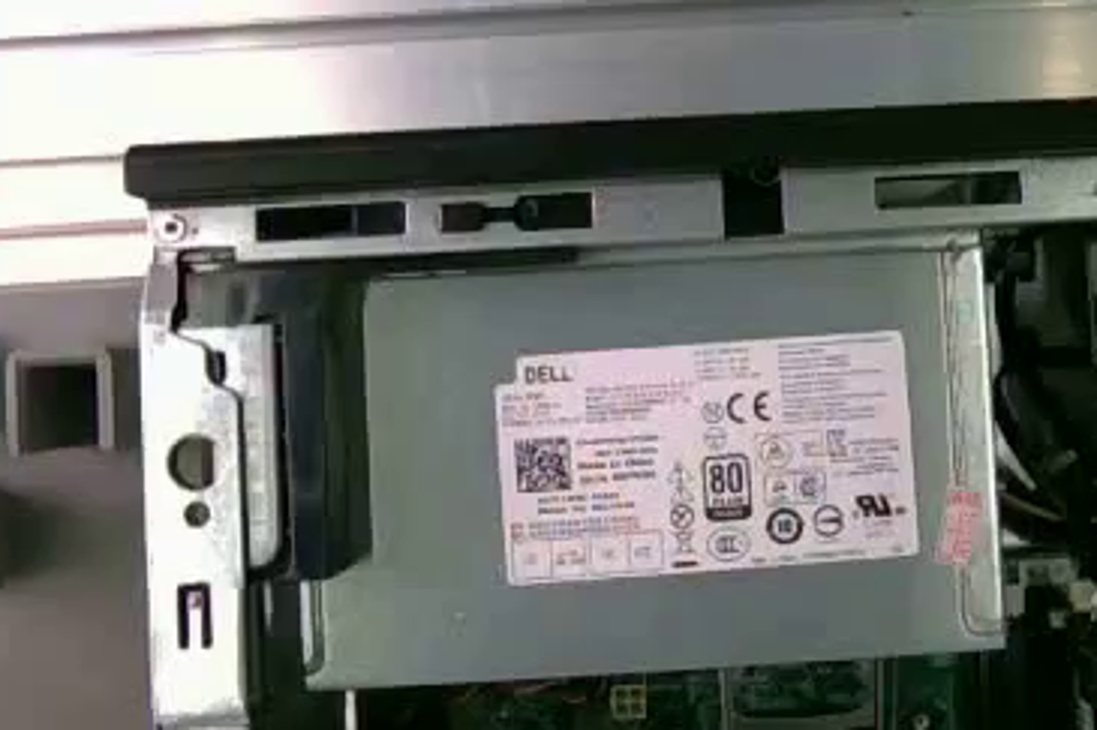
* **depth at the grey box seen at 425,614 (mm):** 221
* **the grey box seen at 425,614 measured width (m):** 0.08
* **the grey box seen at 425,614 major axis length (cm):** 12
